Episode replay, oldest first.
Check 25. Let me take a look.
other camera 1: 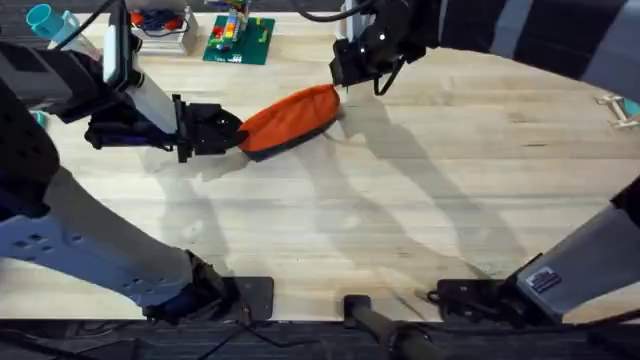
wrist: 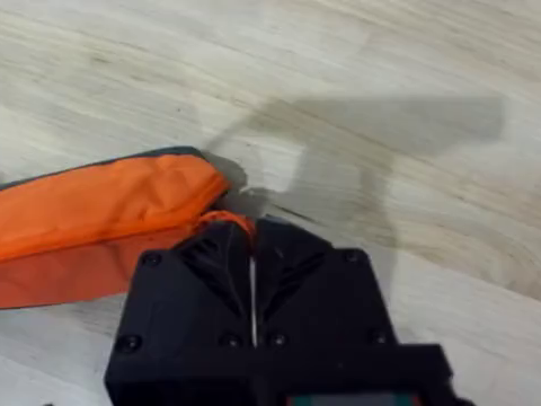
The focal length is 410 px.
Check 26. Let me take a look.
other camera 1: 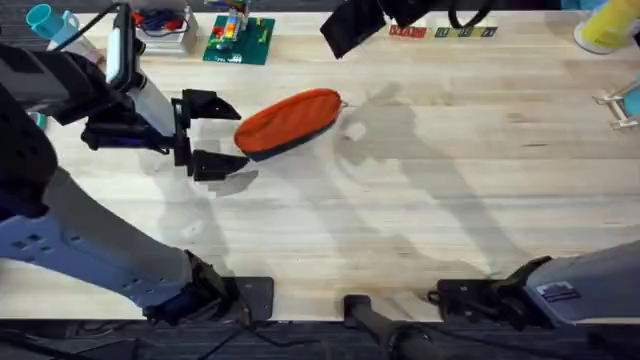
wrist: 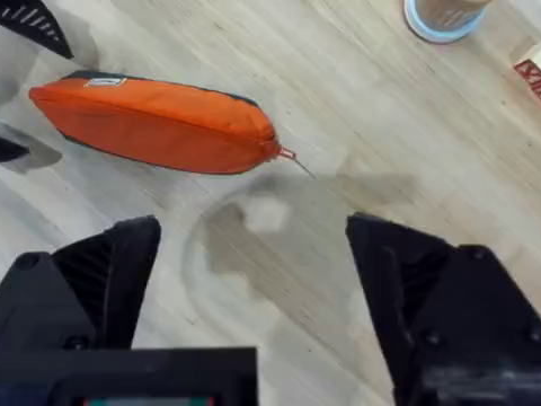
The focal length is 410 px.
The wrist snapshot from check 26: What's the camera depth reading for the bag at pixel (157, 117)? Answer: ~35.8 centimetres.
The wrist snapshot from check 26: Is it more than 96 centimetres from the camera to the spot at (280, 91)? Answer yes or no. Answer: No.
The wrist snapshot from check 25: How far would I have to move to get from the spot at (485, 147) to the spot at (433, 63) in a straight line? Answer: ~6.5 centimetres.
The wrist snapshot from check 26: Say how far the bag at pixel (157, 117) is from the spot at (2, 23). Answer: ~14.8 centimetres.
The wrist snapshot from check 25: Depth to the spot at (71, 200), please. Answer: ~22.2 centimetres.
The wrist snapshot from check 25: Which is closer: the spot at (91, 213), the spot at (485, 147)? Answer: The spot at (91, 213).
